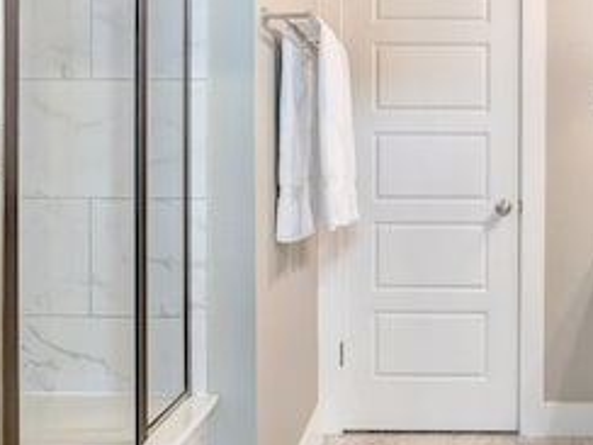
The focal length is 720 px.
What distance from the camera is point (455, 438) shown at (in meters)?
2.81

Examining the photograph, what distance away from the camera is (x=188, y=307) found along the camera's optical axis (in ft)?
6.18

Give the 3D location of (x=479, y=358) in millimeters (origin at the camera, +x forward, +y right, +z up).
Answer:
(2825, 747, -550)

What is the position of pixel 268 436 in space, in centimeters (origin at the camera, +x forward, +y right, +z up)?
(201, -6, -57)

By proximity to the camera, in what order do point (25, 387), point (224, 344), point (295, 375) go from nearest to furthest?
point (25, 387)
point (224, 344)
point (295, 375)

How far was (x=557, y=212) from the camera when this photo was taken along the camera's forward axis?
2.71 meters

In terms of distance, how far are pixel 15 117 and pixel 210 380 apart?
0.85 m

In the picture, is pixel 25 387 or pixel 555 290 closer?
pixel 25 387

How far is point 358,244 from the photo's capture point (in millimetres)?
2901

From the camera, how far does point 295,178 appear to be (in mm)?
2050

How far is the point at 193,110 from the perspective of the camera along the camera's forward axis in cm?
186

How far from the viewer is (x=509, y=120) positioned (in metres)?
2.73

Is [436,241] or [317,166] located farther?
[436,241]

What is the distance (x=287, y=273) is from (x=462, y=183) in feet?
3.01

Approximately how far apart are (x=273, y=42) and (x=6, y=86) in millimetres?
863

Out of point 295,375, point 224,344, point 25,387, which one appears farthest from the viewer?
point 295,375

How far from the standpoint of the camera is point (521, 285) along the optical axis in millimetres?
2752

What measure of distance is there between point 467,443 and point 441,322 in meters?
0.48

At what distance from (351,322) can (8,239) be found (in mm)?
1786

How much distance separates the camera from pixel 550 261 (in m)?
2.72

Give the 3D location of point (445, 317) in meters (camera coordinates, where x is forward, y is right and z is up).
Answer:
(2.85, 0.61, -0.38)

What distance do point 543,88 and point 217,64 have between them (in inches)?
55.8

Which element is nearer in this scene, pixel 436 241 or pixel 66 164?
pixel 66 164
